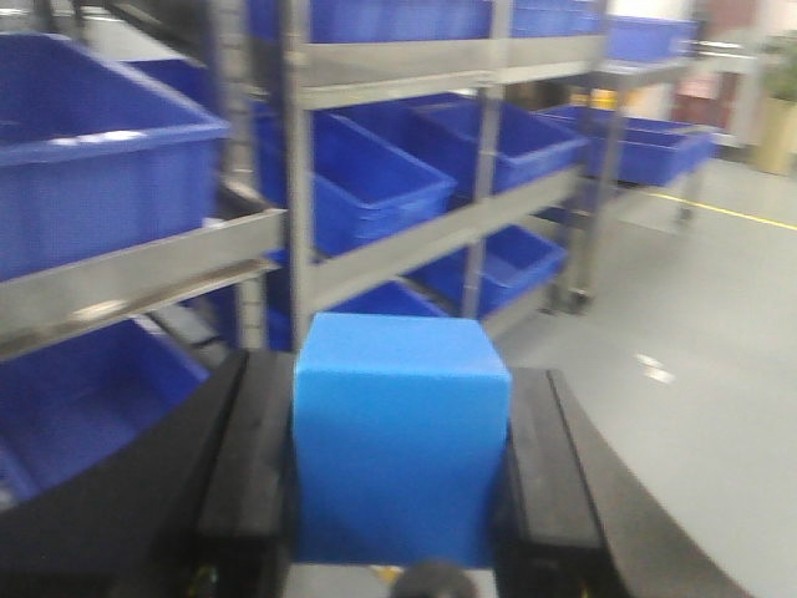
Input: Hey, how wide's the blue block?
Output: 3.2 centimetres
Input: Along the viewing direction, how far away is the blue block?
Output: 9.6 centimetres
